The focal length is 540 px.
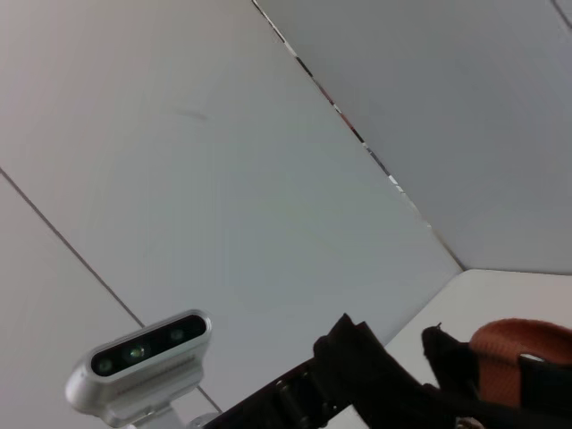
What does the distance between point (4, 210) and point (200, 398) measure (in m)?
0.34

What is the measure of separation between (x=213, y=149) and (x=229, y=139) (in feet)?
0.09

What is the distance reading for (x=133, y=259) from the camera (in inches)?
27.46

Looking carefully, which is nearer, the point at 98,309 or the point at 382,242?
the point at 98,309

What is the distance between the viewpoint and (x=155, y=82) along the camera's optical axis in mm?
711

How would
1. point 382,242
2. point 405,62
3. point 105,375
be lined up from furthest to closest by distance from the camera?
1. point 382,242
2. point 405,62
3. point 105,375

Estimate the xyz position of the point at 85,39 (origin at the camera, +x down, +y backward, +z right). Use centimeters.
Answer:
(-22.2, -68.9, -26.1)

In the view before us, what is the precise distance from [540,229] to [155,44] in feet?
1.72

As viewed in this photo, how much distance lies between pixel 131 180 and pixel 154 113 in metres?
0.09

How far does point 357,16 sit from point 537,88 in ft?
0.73

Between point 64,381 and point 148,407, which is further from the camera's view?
point 64,381

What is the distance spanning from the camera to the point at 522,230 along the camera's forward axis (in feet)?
2.08

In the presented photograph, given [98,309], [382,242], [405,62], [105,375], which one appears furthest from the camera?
[382,242]

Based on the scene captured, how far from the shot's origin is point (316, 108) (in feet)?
2.53

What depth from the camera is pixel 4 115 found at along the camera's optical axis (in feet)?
2.17

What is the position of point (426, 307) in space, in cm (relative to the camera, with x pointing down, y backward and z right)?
(13.5, -80.0, 19.8)

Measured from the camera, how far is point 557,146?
1.645ft

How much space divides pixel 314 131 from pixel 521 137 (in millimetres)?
310

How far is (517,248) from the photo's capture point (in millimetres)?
664

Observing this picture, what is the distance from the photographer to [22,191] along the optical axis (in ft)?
2.19

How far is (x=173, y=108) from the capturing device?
0.72 m

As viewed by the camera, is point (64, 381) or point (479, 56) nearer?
point (479, 56)

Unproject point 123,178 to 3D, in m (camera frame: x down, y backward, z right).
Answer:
(-0.048, -0.697, -0.216)
